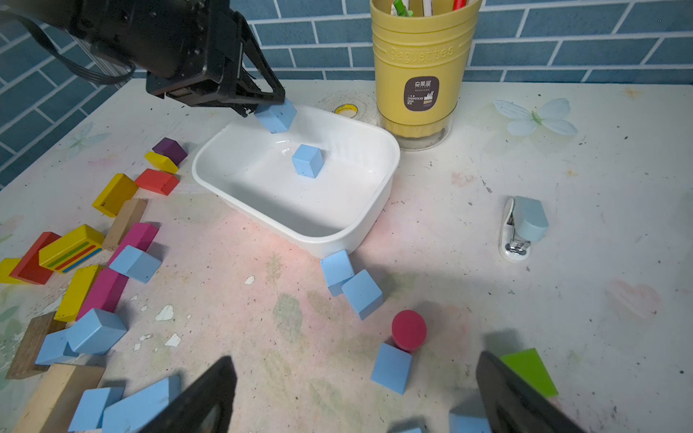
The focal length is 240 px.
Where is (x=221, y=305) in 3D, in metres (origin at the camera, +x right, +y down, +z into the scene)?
(-0.148, 0.087, 0.280)

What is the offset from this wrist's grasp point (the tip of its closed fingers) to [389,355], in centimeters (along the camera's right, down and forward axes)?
(3.4, 5.8, 12.2)

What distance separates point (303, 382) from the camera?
0.752ft

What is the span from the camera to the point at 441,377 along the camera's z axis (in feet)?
0.713

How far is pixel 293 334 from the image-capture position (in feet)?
0.830

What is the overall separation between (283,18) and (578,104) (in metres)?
0.516

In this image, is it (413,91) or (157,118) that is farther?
(157,118)

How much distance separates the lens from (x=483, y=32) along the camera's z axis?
1.291ft

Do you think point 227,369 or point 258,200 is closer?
point 227,369

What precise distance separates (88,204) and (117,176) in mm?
82

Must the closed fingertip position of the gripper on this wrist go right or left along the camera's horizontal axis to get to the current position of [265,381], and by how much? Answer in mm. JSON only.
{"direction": "left", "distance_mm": 82}

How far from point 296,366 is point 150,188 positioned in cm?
36.1

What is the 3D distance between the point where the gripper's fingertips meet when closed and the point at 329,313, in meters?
0.170

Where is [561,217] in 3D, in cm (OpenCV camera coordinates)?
(24.7, -0.8, 28.5)

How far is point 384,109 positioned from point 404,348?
0.272 meters

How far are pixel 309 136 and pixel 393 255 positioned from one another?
214 millimetres

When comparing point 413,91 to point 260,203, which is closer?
point 413,91

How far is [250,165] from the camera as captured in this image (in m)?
0.381

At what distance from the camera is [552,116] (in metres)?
0.368

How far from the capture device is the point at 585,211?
0.937ft

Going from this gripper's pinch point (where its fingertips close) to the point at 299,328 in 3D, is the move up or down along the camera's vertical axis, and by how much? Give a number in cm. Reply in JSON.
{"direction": "down", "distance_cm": 5.1}

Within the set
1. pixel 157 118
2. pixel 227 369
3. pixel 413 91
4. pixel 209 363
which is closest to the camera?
pixel 227 369

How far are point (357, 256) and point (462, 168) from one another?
7.42 inches

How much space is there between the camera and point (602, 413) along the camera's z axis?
0.630 feet

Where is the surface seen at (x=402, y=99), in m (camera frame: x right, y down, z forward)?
(0.064, -0.144, 0.300)

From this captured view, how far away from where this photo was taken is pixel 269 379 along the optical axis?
234 mm

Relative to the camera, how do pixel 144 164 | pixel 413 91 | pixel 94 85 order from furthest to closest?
pixel 94 85, pixel 144 164, pixel 413 91
